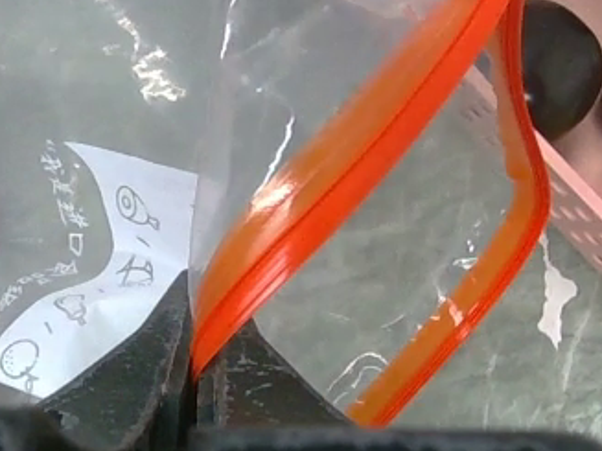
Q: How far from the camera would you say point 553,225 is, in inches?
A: I'd say 14.2 inches.
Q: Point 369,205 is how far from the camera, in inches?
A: Around 13.9 inches.
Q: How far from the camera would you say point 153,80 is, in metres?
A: The depth is 0.354 metres.
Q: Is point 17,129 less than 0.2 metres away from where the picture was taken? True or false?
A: False
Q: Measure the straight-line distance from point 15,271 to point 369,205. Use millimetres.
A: Somewhere around 175 millimetres.
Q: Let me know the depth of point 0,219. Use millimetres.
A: I'd say 343 millimetres.
